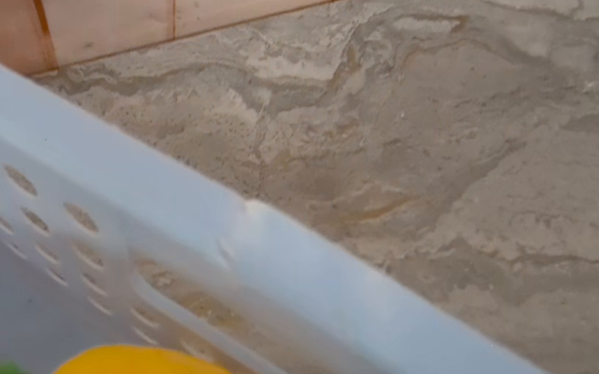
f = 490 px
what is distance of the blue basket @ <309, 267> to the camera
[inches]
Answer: 3 inches from the camera.
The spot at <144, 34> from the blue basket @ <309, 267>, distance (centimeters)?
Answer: About 15 centimeters apart.
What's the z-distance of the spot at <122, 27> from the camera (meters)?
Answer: Its depth is about 0.19 meters.
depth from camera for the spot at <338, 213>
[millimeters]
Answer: I'd say 179 millimeters.
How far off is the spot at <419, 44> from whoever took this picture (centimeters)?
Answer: 22 centimeters from the camera.
